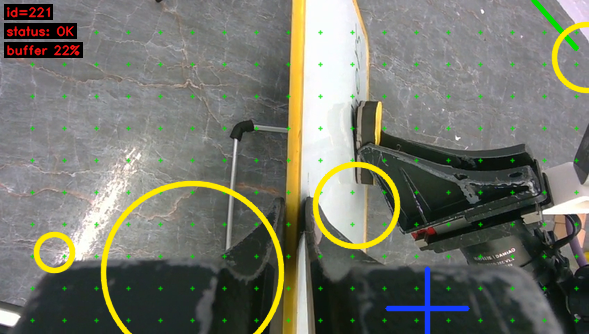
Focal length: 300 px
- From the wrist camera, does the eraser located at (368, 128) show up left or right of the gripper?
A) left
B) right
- B) right
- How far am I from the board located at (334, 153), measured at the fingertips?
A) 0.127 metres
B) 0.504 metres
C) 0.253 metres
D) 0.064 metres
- D) 0.064 metres
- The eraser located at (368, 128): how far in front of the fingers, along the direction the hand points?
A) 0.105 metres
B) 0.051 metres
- A) 0.105 metres
